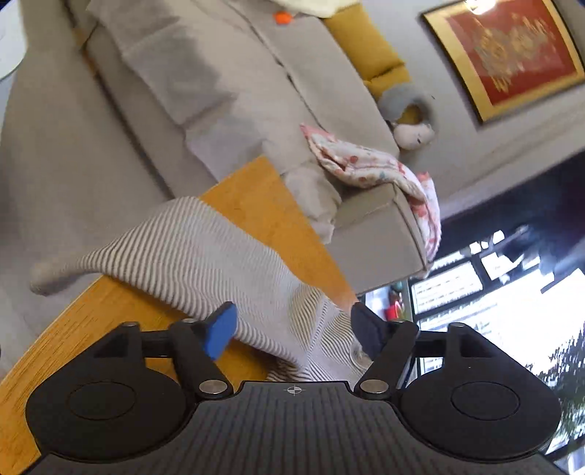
Say how much deeper the surface at <501, 126> sits than the surface at <510, 185>.
A. 7.8 cm B. 19.3 cm C. 12.3 cm D. 30.4 cm
=> B. 19.3 cm
What's the spatial distance between the surface at <514, 251> and the surface at <173, 187>?
A. 281.8 cm B. 156.0 cm
=> A. 281.8 cm
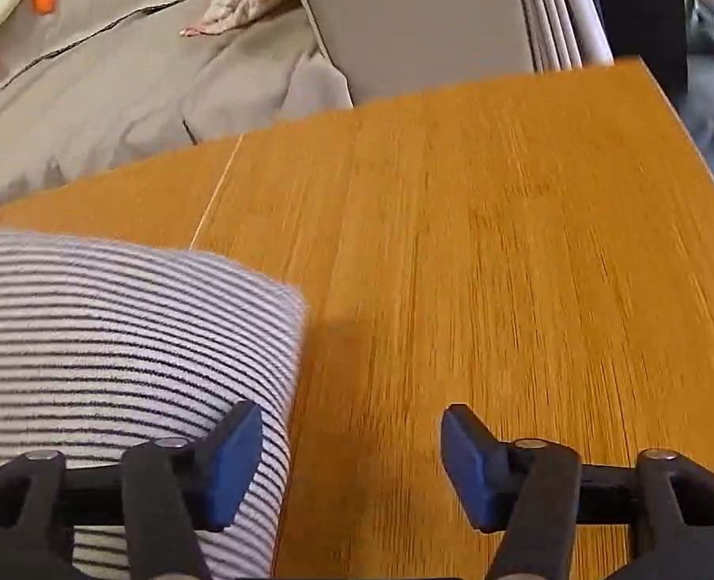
What's the spatial distance between the surface at <19, 374> and the surface at <251, 179>?
A. 15.5 cm B. 22.9 cm
=> B. 22.9 cm
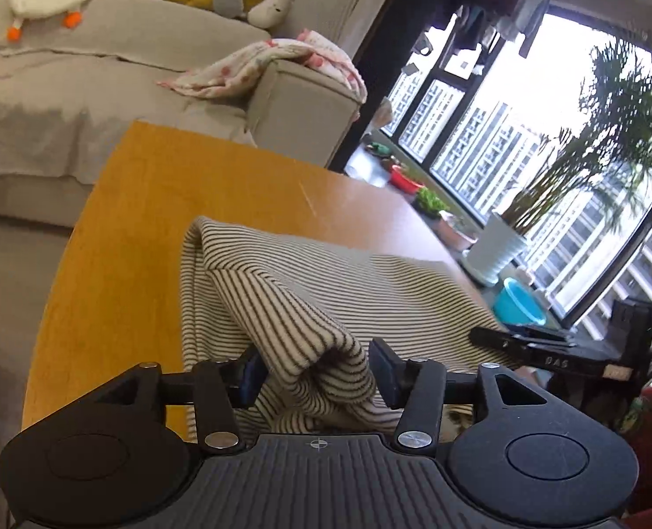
What's the spatial distance between the surface at <383, 182> and the surface at <505, 303>?
A. 289.0 cm B. 142.1 cm C. 34.4 cm D. 69.9 cm
=> B. 142.1 cm
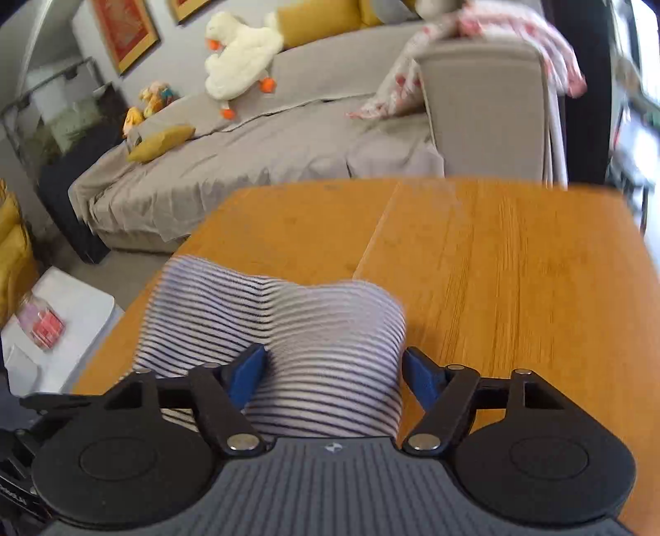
What's the spatial distance between the surface at <493, 264> and the surface at <206, 76>?
A. 186.6 cm B. 102.4 cm
=> A. 186.6 cm
